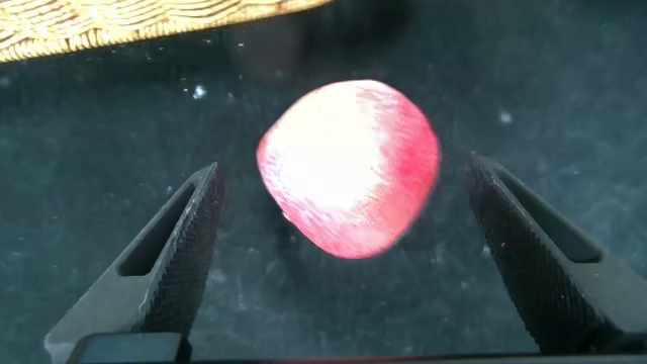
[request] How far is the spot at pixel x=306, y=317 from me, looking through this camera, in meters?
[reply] 0.180 meters or so.
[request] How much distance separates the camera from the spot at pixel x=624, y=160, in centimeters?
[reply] The camera is 18.4 centimeters from the spot at pixel x=624, y=160.
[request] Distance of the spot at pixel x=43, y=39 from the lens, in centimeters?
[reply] I'd say 14.3 centimeters.
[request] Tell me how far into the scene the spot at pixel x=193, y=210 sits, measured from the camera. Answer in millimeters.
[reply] Roughly 95 millimeters.
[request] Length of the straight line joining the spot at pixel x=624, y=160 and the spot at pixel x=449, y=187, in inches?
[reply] Close to 4.1 inches.
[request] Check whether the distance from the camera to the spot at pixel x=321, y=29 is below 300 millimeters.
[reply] yes
